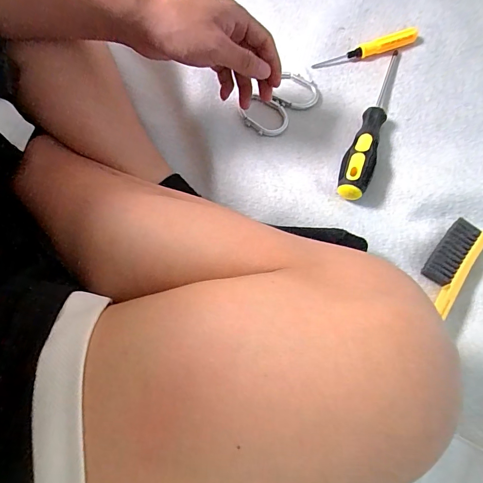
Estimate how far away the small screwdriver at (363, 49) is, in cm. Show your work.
Edges: (313, 68), (418, 33)
Actual size across the view ≈ 13.3 cm
Size in the image = √((418 − 313)² + (68 − 33)²) = 111 px
Focal length ≈ 360 px
Depth = focal length × actual size ÷ size in the image = 360 × 13.3 ÷ 111 = 43.1 cm
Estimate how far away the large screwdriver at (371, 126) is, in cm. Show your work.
Edges: (394, 51), (356, 200)
Actual size across the view ≈ 16.7 cm
Size in the image = √((394 − 356)² + (200 − 51)²) = 154 px
Depth = focal length × actual size ÷ size in the image = 360 × 16.7 ÷ 154 = 39.0 cm
